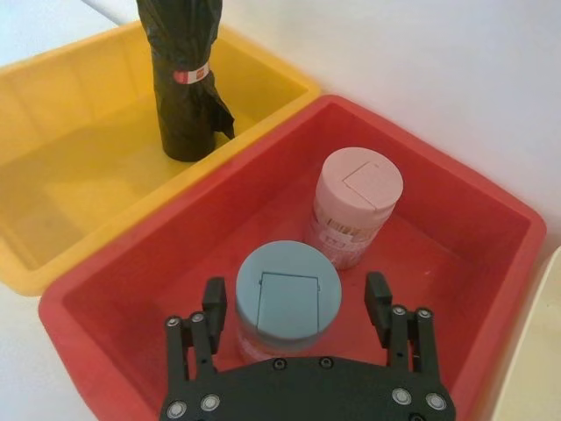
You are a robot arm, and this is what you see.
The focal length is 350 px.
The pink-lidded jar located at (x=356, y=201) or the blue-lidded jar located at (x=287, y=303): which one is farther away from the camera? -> Comparing the pink-lidded jar located at (x=356, y=201) with the blue-lidded jar located at (x=287, y=303), the object at greater depth is the pink-lidded jar.
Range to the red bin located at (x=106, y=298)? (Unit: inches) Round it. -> The z-distance from the camera to the red bin located at (x=106, y=298) is 7 in.
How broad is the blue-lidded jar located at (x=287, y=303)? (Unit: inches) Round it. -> The physical width of the blue-lidded jar located at (x=287, y=303) comes out to 2 in.
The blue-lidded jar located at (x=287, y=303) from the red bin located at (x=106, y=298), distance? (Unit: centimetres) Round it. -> The actual distance between the blue-lidded jar located at (x=287, y=303) and the red bin located at (x=106, y=298) is close to 10 cm.
